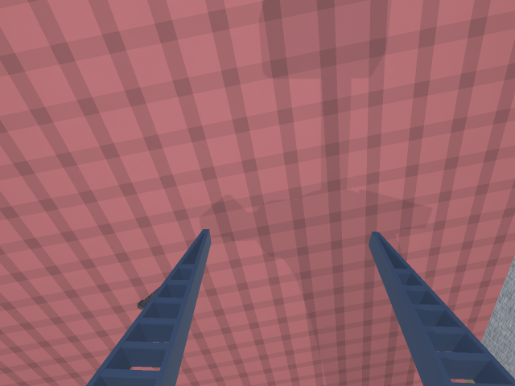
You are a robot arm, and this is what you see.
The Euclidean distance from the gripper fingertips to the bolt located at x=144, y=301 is 0.15 m.
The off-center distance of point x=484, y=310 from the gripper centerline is 0.20 m to the right.
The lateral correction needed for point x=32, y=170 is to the left.
